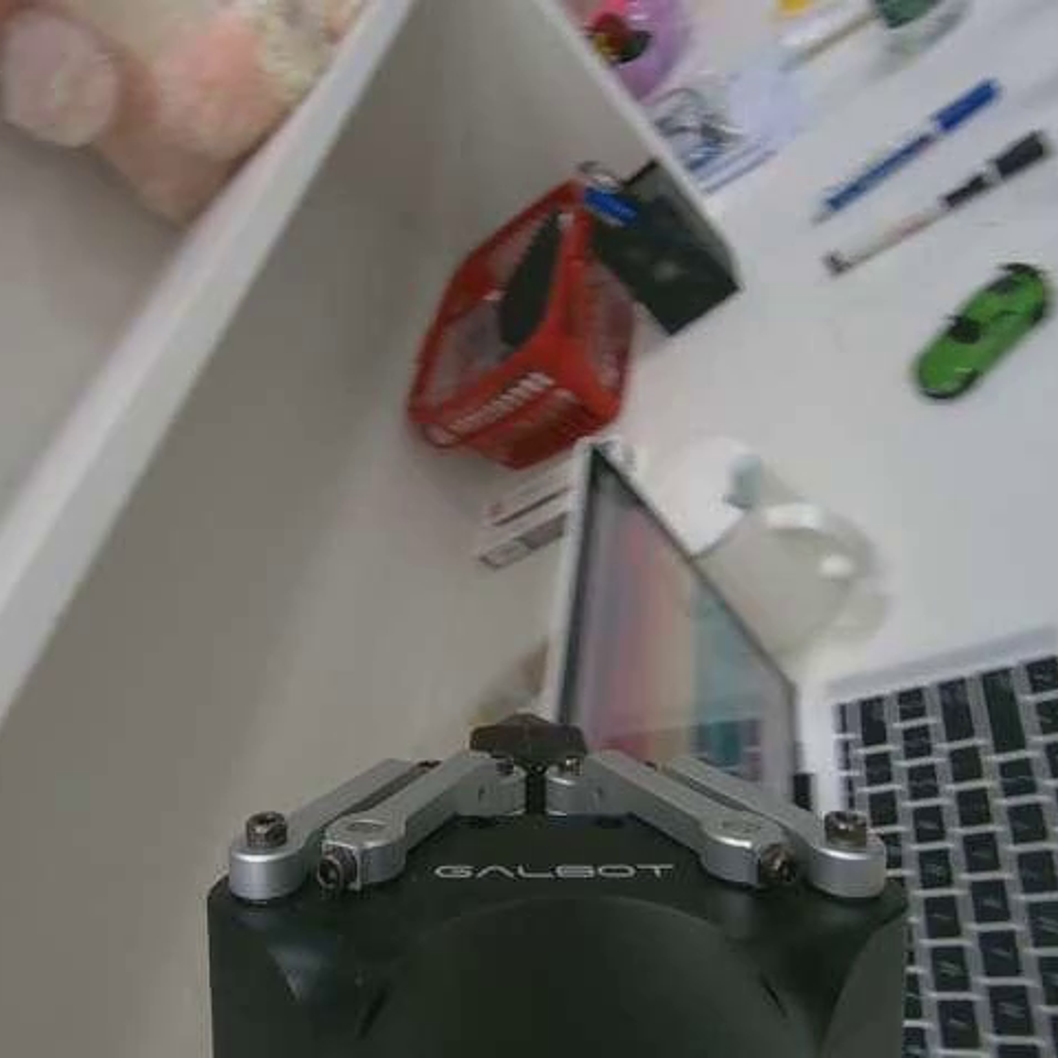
The depth of the tiny green toy car is 467 mm.
The breadth of the tiny green toy car is about 34 mm.
